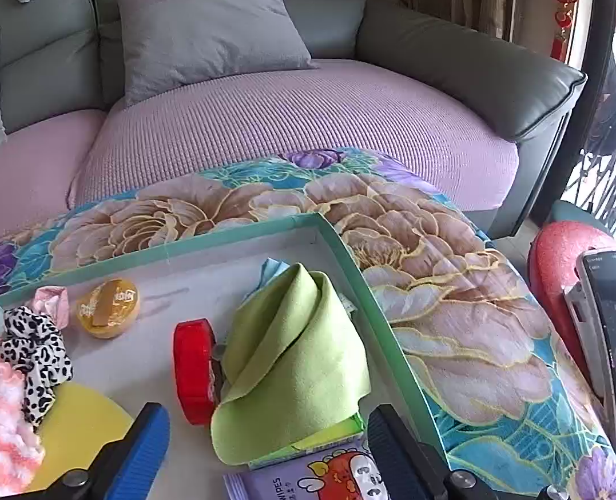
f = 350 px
Find the depth of the leopard scrunchie located at column 36, row 358.

14.7 centimetres

Which one is deeper in the image, the green cloth located at column 294, row 363 or the orange tin located at column 108, row 306?

The orange tin

closer to camera: pixel column 429, row 226 or pixel column 271, row 106?

Pixel column 429, row 226

Which of these is closer to the viewer: the red tape roll located at column 194, row 369 or the green-edged tray located at column 334, row 243?

The red tape roll

